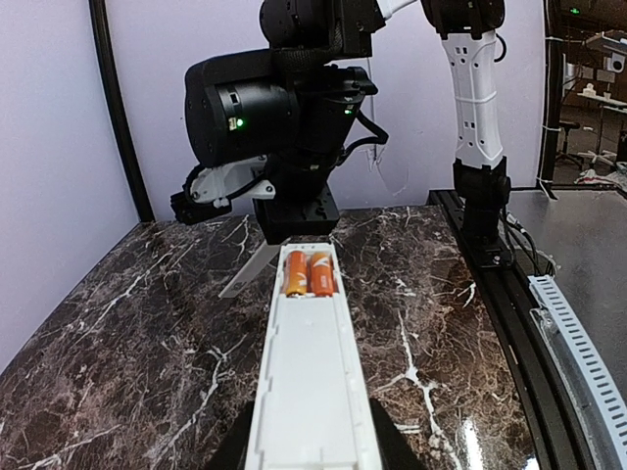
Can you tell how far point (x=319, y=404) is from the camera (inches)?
It's about 3.0 in away.
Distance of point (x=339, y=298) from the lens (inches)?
That's 5.1 in.
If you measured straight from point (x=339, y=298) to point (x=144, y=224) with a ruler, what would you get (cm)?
The distance is about 76.2 cm.
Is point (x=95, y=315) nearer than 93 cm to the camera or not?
Yes.
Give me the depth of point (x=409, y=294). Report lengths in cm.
It's roughly 44.0 cm from the lens.
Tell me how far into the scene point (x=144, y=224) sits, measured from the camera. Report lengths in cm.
It's roughly 76.8 cm from the lens.
